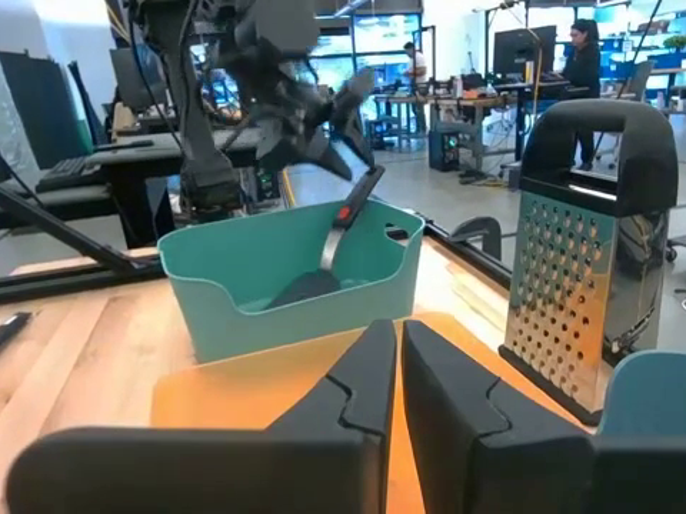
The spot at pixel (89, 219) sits 1183 mm from the camera.
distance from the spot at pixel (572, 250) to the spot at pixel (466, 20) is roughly 5465 mm
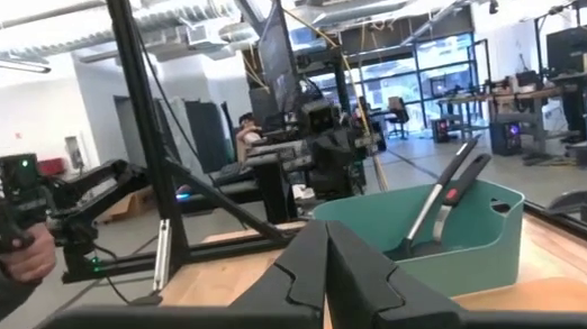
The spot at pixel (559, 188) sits 3176 mm from the camera.
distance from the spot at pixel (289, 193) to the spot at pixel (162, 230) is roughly 617 mm
